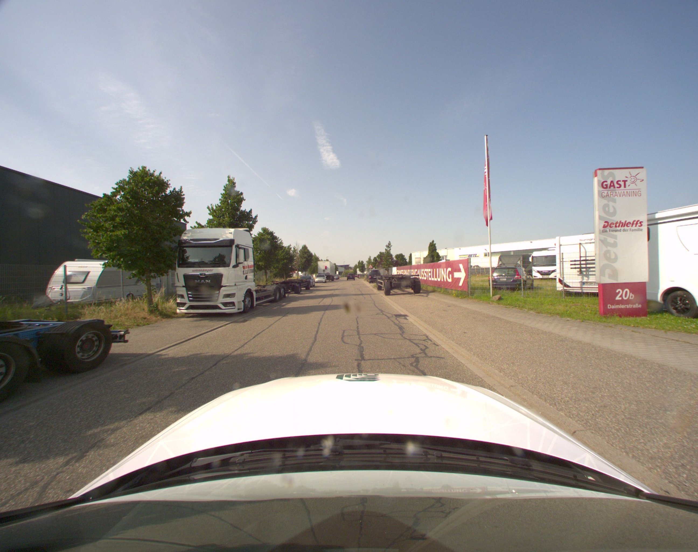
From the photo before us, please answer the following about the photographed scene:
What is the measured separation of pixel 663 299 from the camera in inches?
278

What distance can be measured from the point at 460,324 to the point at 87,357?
27.0 ft

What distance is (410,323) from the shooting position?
8.26m

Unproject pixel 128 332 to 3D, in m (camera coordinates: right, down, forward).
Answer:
(-4.78, 1.21, 5.54)

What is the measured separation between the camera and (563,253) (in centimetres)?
1160

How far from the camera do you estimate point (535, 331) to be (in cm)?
608

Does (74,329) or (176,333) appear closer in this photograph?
(74,329)

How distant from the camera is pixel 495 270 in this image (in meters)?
12.7

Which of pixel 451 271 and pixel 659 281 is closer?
pixel 659 281

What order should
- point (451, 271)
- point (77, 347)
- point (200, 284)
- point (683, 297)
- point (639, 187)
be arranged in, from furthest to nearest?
point (451, 271) > point (200, 284) > point (639, 187) > point (683, 297) > point (77, 347)

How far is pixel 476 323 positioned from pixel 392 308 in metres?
4.66

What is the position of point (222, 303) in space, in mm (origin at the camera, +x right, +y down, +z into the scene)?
(-5181, 1150, 10318)

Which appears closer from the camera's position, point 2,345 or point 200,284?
point 2,345

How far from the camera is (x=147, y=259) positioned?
10.2 meters

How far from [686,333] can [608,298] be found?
1996mm

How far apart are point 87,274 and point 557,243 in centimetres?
2320

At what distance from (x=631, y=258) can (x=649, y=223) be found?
1250mm

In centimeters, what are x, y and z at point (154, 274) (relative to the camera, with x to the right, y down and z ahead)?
(-823, 0, 1078)

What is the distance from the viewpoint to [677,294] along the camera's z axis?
22.0 feet

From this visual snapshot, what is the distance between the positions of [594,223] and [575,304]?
3.25 meters

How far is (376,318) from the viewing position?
30.0ft

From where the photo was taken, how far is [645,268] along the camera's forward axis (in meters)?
7.06

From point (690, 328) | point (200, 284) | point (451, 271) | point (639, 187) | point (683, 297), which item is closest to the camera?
point (690, 328)
